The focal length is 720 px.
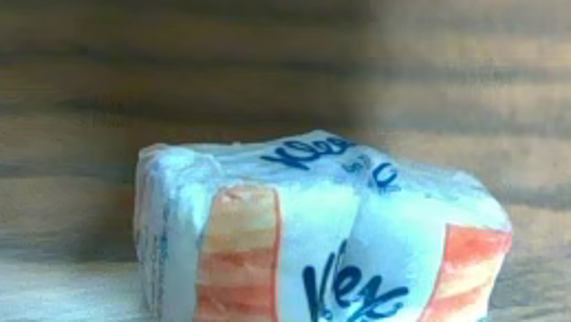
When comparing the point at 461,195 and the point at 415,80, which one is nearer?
the point at 461,195

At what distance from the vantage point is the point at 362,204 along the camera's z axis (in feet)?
0.28

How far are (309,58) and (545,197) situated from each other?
5.8cm

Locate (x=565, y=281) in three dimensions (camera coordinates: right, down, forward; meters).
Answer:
(0.059, 0.025, 0.156)

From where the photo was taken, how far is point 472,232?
92 mm

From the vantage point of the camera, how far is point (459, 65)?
0.14 m

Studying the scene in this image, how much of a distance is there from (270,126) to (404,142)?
0.03 metres

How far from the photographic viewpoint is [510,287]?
154 millimetres

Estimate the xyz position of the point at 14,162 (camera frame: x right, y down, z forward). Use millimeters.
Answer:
(-51, 0, 131)

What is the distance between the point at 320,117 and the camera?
0.14m

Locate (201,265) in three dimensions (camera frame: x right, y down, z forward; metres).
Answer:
(-0.009, 0.011, 0.075)

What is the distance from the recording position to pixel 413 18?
0.14 metres

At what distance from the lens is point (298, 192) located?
0.259ft

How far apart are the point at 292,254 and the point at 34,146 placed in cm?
7.3

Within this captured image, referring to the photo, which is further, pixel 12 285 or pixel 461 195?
pixel 12 285

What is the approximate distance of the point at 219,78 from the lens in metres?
0.14

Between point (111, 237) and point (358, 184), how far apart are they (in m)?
0.07

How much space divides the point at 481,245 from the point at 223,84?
0.200ft

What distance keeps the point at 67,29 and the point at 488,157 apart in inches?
3.40

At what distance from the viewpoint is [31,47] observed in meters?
0.13
